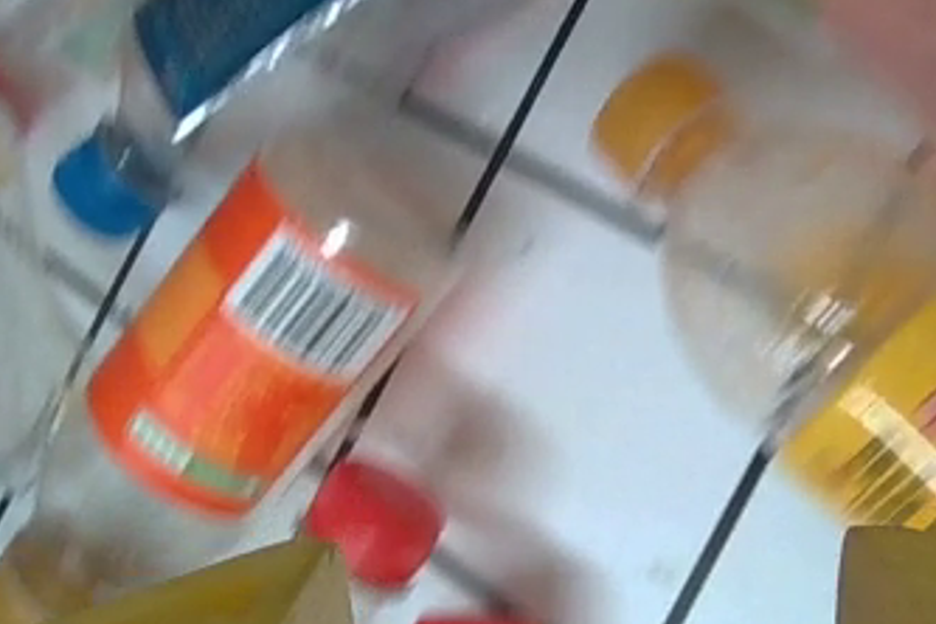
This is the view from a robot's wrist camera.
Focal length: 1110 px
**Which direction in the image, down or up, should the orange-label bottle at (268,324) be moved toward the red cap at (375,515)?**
Down.

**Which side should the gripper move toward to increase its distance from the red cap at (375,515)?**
Right.

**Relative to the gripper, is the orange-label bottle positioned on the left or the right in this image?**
Left.

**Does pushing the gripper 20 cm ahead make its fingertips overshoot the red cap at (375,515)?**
Yes.

